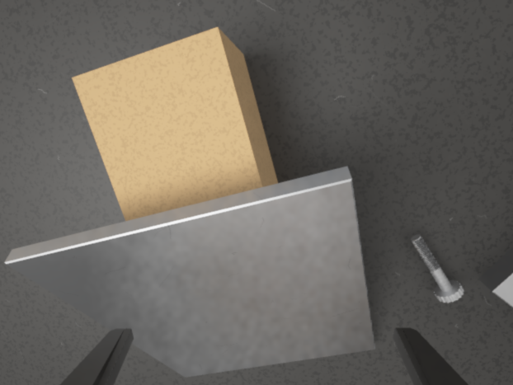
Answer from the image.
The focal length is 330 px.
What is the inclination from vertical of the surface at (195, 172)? 90 deg
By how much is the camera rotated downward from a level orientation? 75 deg
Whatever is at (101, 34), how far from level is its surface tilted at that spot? 0 deg
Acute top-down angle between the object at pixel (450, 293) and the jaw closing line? 56 deg
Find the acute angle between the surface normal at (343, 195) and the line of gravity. 33 deg
